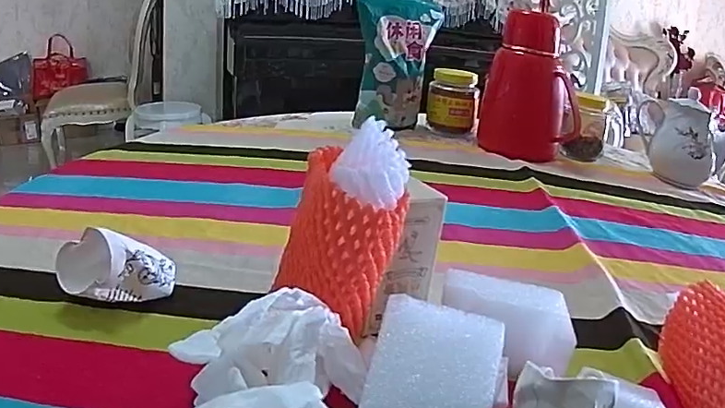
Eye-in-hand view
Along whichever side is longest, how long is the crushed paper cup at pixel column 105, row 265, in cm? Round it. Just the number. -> 9
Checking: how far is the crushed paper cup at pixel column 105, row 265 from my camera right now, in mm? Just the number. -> 375
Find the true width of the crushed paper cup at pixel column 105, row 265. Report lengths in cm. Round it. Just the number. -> 5
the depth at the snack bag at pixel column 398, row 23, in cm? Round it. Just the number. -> 84
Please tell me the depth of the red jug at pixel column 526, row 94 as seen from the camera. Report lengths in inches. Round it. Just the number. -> 31
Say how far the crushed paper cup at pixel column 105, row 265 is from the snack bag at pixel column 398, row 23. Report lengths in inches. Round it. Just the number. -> 27
